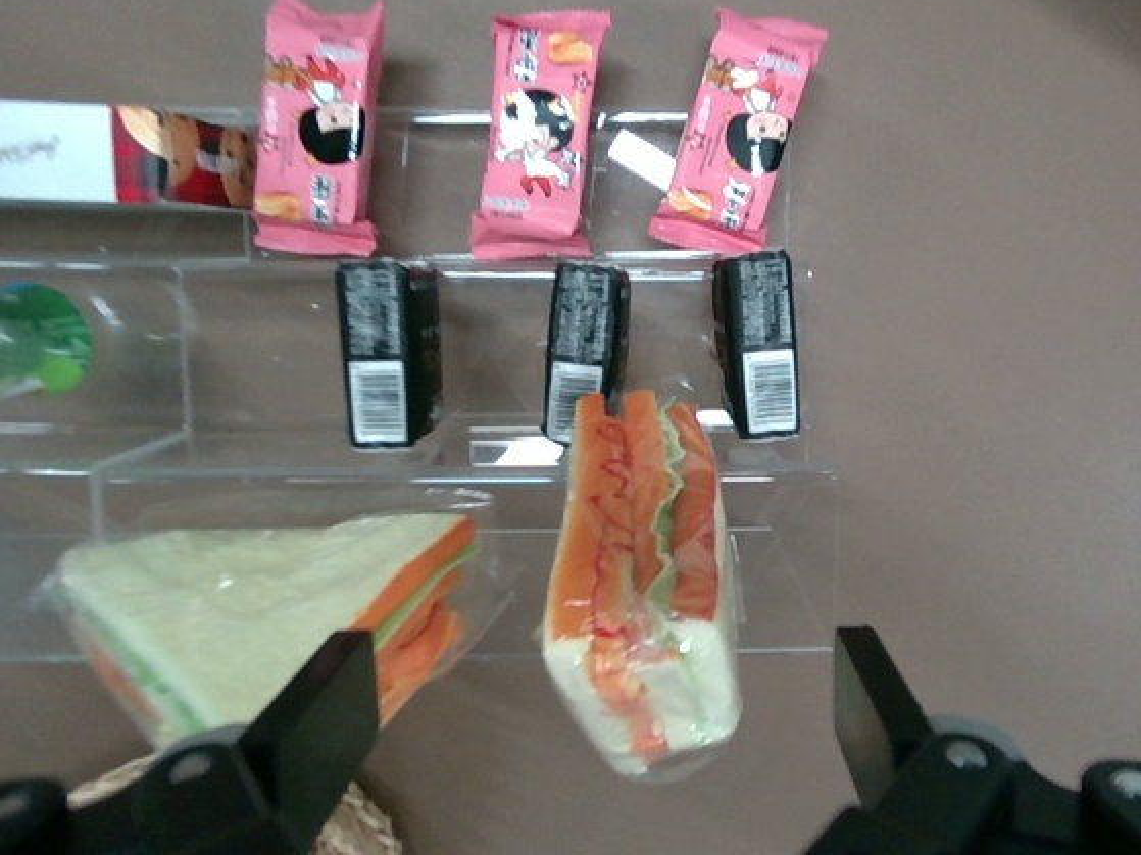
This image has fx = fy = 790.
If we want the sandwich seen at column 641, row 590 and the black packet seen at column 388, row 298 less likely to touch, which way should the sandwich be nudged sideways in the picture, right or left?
right
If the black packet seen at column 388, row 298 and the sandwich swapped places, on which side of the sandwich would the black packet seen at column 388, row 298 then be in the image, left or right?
right
